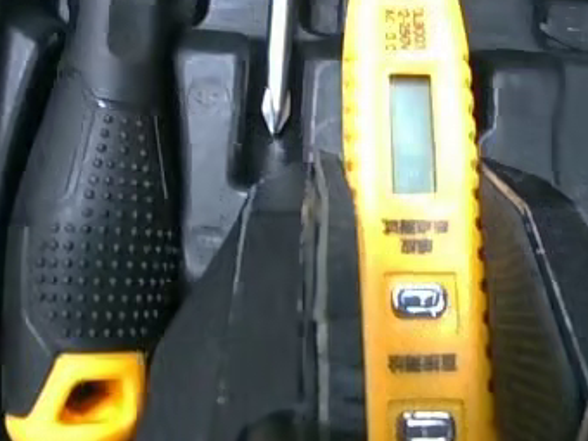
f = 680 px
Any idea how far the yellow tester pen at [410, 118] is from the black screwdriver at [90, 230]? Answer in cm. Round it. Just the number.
5
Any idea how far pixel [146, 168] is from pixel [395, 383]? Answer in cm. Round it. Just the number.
5
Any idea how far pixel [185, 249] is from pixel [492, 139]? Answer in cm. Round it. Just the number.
5
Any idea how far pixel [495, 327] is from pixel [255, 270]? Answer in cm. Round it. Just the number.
3
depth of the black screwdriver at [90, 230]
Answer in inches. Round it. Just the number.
4
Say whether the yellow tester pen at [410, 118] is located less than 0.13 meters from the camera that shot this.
Yep
